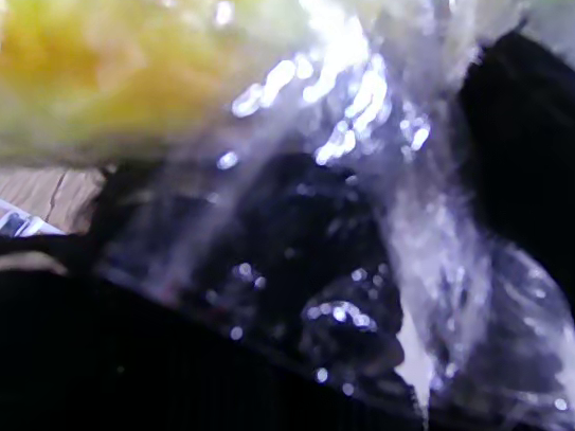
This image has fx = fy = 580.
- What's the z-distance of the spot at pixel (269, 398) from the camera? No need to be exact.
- Approximately 73 millimetres.
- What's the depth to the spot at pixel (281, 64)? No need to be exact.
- Its depth is about 90 millimetres.
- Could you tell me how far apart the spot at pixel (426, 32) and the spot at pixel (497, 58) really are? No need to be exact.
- I get 12 millimetres.
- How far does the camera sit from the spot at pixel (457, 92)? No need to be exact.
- I'd estimate 93 millimetres.
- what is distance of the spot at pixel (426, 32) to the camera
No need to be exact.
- The camera is 92 millimetres from the spot at pixel (426, 32).
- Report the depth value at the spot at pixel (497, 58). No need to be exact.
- The spot at pixel (497, 58) sits about 90 millimetres away.
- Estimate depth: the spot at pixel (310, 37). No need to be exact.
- Depth: 90 millimetres.
